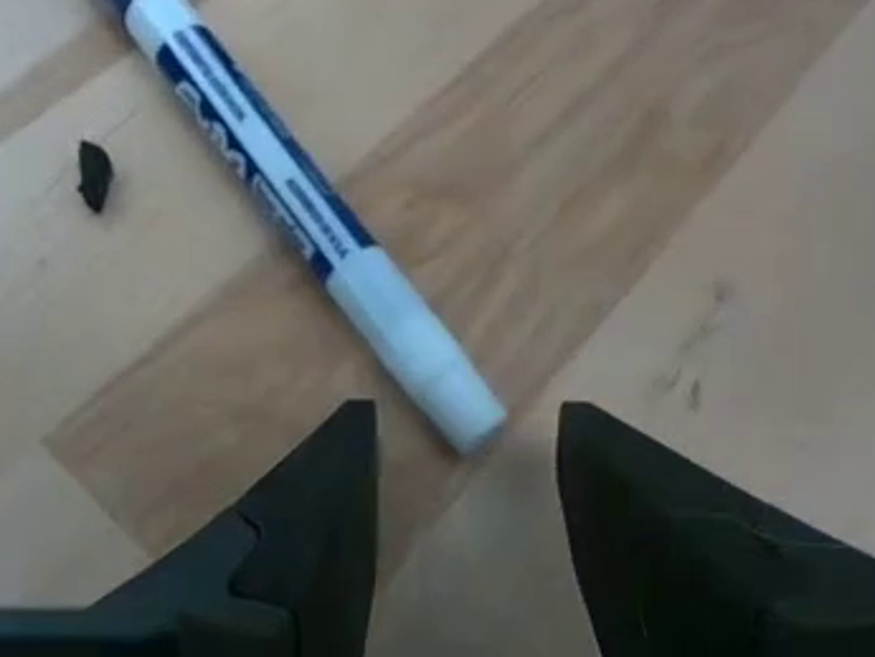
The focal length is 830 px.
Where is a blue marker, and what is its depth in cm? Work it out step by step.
Position in the image: (249, 148)
Opposite edges: (229, 160), (281, 120)
Apparent size = sqrt((281 - 229)^2 + (160 - 120)^2) = 66 px
Real size: about 1.0 cm
Depth = focal length * real size / apparent size = 830 * 1.0 / 66 = 12.6 cm
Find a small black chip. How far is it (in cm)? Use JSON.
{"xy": [95, 171], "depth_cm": 12.9}
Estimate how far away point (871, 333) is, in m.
0.128
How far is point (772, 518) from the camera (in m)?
0.071
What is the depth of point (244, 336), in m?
0.120
